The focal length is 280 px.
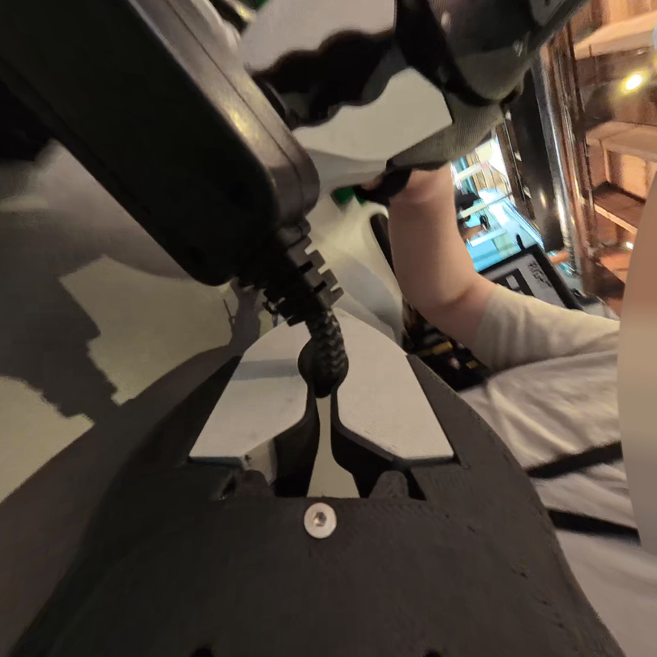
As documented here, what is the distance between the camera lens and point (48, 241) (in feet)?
0.341

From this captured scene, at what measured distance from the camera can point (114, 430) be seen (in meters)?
0.101

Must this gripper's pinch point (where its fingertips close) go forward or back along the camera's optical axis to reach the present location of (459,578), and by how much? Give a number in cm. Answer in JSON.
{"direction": "back", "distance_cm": 10.1}

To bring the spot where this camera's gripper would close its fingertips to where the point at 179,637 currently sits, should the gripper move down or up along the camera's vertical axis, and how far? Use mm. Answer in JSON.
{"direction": "down", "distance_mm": 51}

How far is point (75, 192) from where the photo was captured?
117 millimetres

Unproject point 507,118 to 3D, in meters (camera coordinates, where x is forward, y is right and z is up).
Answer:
(4.880, 3.165, 3.711)

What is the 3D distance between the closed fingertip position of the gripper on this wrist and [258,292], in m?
0.073

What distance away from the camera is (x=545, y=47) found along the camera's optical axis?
3760mm

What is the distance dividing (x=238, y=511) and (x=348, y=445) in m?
0.029

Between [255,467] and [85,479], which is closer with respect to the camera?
[255,467]

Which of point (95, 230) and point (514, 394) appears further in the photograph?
point (514, 394)

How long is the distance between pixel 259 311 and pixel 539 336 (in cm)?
38.0

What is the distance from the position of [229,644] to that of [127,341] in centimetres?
11.1

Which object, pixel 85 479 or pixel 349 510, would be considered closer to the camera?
pixel 349 510

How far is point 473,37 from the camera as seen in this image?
0.389ft

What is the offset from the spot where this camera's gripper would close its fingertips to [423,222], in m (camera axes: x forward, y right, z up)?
(0.150, 0.102, 0.104)

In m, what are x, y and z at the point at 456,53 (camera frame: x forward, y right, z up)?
(0.116, 0.054, 0.116)

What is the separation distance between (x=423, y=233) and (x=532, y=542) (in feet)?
0.989

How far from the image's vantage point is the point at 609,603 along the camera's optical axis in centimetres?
21.5

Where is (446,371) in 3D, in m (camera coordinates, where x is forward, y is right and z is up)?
(1.538, 0.658, -0.240)

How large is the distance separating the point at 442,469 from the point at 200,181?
80 millimetres

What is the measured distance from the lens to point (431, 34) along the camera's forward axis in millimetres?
117

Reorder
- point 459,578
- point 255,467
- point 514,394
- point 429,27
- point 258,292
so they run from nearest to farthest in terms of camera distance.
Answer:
1. point 459,578
2. point 255,467
3. point 429,27
4. point 258,292
5. point 514,394

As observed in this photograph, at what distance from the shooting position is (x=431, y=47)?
0.119 m

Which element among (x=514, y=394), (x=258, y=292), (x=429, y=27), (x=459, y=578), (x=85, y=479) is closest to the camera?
(x=459, y=578)

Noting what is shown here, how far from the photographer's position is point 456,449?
66 millimetres

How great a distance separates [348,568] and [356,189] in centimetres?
16.2
